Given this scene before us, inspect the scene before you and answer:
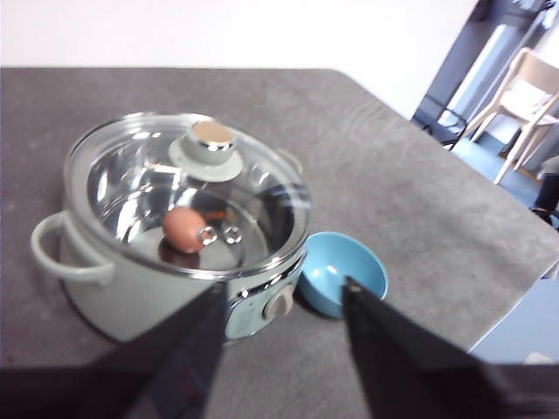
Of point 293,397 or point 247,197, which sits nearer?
point 293,397

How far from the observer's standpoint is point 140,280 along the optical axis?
0.312 meters

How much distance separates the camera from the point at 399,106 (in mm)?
1625

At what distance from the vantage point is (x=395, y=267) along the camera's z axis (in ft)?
2.003

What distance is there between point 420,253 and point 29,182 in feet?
1.900

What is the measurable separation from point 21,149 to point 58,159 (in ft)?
0.161

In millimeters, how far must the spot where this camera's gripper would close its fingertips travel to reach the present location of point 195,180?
266

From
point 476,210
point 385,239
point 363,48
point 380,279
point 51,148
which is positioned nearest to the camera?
point 380,279

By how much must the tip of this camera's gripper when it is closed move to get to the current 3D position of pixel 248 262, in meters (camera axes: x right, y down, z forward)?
(-0.046, 0.038, 0.357)

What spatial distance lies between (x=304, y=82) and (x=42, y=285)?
31.87 inches

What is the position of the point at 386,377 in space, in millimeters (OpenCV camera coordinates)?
(24, 39, 93)

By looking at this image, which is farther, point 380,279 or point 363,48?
point 363,48

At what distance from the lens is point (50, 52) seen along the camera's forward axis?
0.711 metres

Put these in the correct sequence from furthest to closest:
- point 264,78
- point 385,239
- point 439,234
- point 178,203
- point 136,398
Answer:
point 264,78 → point 439,234 → point 385,239 → point 178,203 → point 136,398

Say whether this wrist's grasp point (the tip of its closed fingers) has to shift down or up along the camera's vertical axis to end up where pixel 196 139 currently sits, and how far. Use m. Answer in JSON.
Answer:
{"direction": "up", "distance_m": 0.090}

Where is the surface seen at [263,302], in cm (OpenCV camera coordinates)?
(-2.1, 8.4, 36.0)

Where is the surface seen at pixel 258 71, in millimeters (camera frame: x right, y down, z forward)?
(-69, -352, 1004)

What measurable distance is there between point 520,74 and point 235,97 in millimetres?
2584

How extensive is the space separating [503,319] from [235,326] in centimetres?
47.0

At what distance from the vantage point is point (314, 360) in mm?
447

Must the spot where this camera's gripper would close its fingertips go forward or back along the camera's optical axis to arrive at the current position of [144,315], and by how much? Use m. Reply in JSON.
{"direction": "forward", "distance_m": 0.203}

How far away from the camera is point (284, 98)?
36.75 inches

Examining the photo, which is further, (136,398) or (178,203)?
(178,203)

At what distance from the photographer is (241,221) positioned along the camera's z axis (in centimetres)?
51.1

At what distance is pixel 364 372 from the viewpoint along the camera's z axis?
11.0 centimetres

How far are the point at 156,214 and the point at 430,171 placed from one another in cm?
63.9

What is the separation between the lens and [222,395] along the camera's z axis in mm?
387
